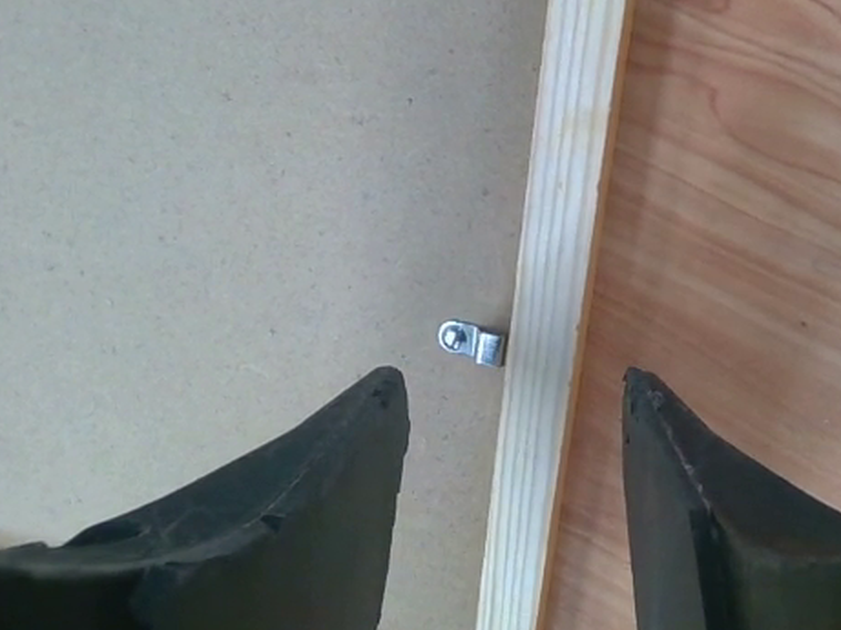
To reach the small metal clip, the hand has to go left.
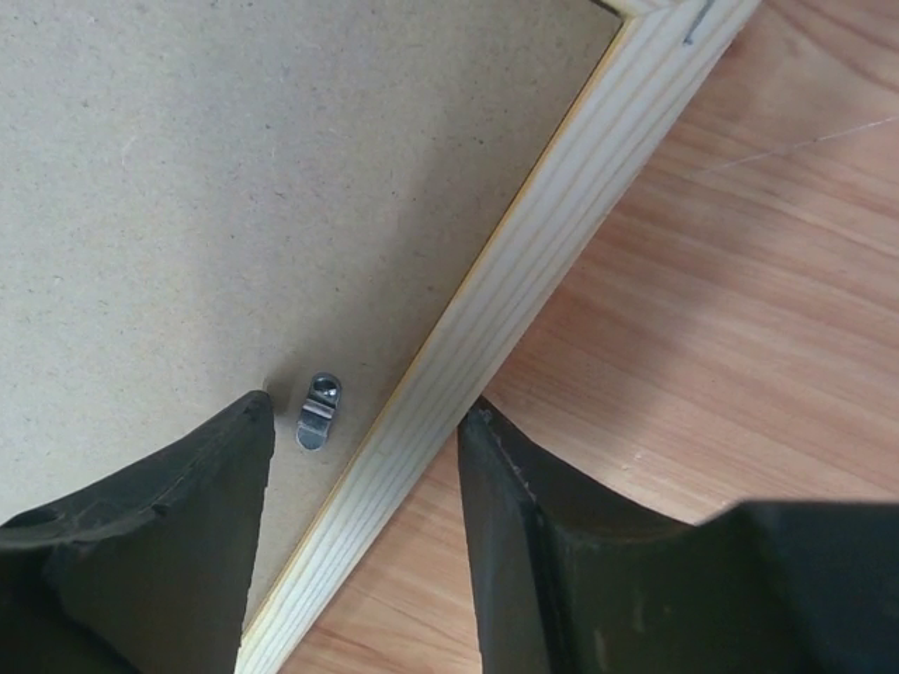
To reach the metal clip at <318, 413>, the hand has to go left.
